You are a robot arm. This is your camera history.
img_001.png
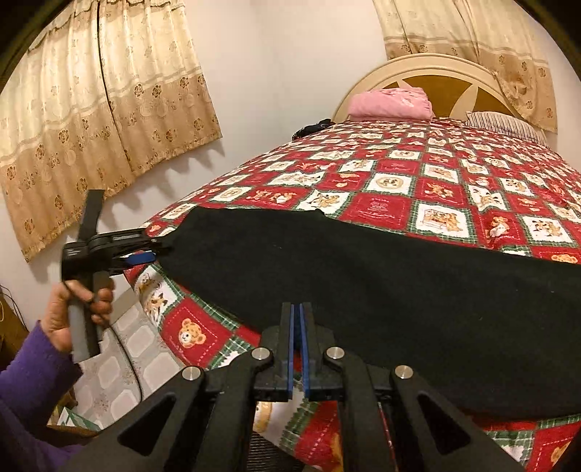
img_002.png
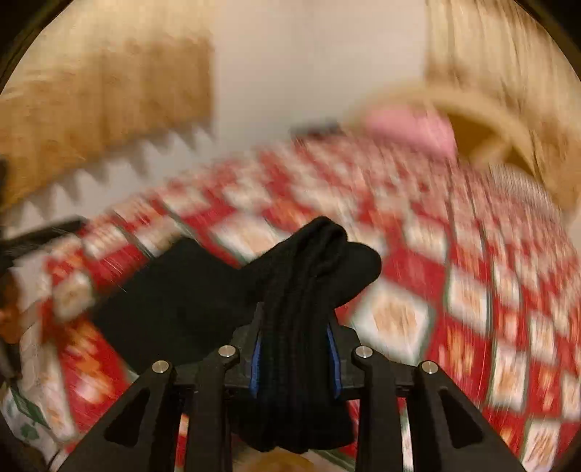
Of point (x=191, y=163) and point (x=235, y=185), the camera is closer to point (x=235, y=185).
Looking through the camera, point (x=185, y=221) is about 36 cm away.
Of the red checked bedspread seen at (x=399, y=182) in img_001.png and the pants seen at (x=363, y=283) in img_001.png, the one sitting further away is the red checked bedspread.
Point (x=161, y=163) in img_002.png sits 110 cm from the camera.
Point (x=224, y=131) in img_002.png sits 135 cm from the camera.
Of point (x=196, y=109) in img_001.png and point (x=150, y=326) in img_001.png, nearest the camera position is point (x=150, y=326) in img_001.png.
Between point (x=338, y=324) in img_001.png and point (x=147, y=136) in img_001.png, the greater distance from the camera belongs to point (x=147, y=136) in img_001.png.
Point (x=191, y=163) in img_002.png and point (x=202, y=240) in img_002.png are 122 cm apart.
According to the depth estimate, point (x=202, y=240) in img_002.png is 32 cm from the camera.
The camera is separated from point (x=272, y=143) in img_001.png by 191 cm.
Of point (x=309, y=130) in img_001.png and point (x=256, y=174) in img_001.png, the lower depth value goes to point (x=256, y=174) in img_001.png.
